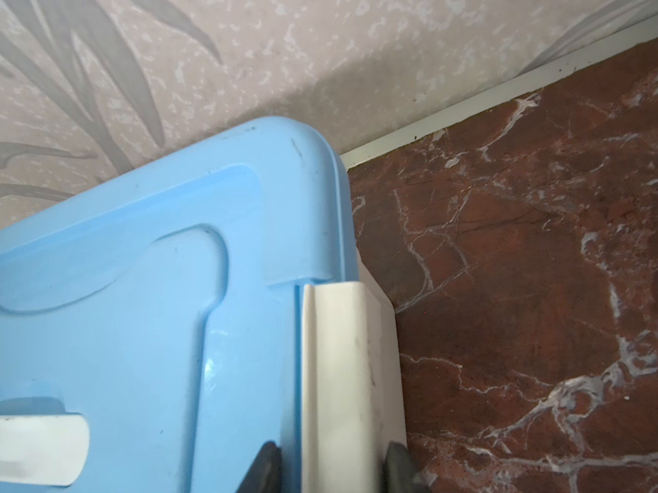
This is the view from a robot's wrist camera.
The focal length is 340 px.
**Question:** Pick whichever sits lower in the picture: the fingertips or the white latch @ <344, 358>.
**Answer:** the fingertips

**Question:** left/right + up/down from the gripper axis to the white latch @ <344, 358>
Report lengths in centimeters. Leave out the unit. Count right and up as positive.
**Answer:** (0.6, 2.3)

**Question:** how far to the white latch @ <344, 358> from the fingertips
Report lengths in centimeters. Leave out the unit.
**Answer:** 2.6

